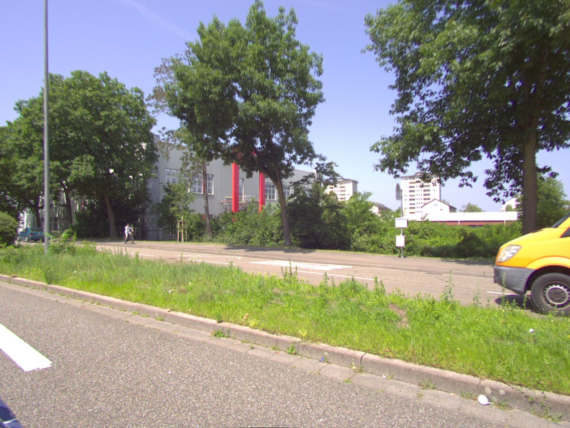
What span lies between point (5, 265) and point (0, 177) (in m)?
53.9

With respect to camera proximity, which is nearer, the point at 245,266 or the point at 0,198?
the point at 245,266

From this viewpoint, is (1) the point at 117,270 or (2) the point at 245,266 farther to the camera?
(2) the point at 245,266

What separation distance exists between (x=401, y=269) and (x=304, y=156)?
10069 millimetres

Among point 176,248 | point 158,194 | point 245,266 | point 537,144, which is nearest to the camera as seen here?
point 245,266

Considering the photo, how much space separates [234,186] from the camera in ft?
174

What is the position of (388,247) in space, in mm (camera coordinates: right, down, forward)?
(7017, 2227, 24756)

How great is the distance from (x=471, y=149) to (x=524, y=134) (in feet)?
7.43

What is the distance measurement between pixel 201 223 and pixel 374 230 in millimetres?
18292

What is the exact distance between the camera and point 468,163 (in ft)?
48.6

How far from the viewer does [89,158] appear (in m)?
30.0

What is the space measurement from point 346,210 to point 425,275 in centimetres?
1854

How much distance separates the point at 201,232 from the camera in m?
37.9

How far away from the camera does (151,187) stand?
45697 millimetres

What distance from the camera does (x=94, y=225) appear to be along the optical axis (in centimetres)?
3998

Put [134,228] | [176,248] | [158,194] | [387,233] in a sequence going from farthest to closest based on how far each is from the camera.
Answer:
1. [158,194]
2. [134,228]
3. [387,233]
4. [176,248]

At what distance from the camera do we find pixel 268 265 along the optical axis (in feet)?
45.9

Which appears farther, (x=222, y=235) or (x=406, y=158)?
(x=222, y=235)

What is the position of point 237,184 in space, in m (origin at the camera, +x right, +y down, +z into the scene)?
(-7.27, -4.36, 53.40)

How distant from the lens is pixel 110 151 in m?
36.1

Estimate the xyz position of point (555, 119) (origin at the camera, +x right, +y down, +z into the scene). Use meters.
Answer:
(10.36, -3.53, 14.27)

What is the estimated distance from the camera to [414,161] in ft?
61.8

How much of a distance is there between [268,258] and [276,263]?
2.63m
